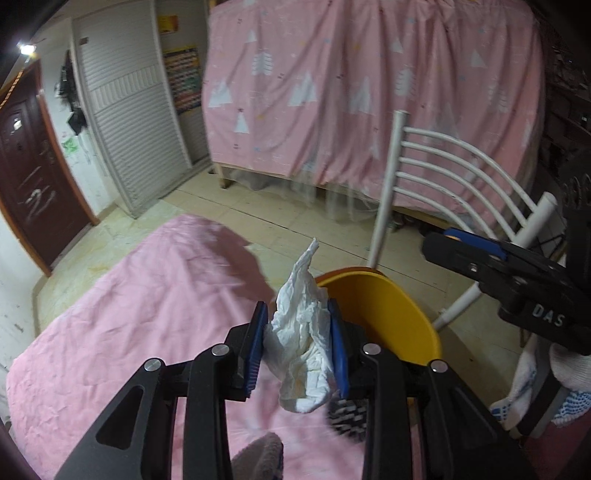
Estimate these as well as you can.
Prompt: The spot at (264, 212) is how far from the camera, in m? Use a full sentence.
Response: The distance from the camera to the spot at (264, 212) is 1.526 metres.

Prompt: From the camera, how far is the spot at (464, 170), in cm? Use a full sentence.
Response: From where the picture was taken, the spot at (464, 170) is about 81.8 centimetres away.

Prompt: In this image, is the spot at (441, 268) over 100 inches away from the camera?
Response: no

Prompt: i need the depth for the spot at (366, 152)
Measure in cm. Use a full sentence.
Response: In this image, the depth of the spot at (366, 152) is roughly 108.9 centimetres.

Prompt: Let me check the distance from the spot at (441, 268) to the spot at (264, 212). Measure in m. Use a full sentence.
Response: The distance separating the spot at (441, 268) and the spot at (264, 212) is roughly 1.195 metres.

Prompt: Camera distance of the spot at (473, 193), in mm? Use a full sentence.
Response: The distance from the camera to the spot at (473, 193) is 320 millimetres.

